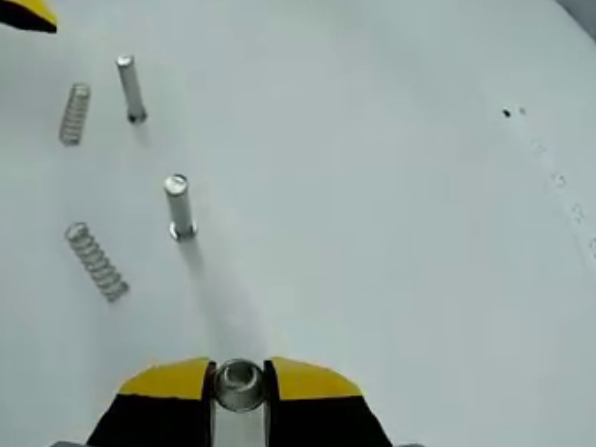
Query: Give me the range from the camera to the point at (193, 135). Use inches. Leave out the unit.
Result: 10.1
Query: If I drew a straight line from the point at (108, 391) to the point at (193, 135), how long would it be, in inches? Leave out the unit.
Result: 7.2
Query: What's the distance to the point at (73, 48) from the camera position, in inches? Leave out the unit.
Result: 10.8
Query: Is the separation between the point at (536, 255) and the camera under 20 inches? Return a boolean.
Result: True
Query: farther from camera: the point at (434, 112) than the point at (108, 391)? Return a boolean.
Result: True
